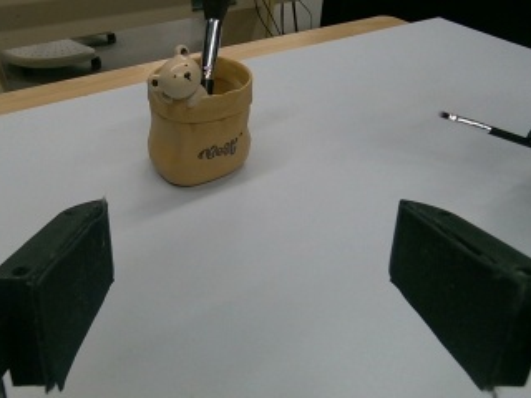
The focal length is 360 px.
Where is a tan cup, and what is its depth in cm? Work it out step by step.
Pixel: (199, 136)
Opposite edges: (151, 121), (246, 121)
Size in pixels = 246 - 151 = 95 px
Physical size ≈ 7.2 cm
Distance from the camera = focal length × physical size / size in pixels = 360 × 7.2 / 95 = 27.3 cm
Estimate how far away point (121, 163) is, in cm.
31.8
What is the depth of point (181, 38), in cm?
213.6
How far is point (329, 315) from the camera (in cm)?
21.3
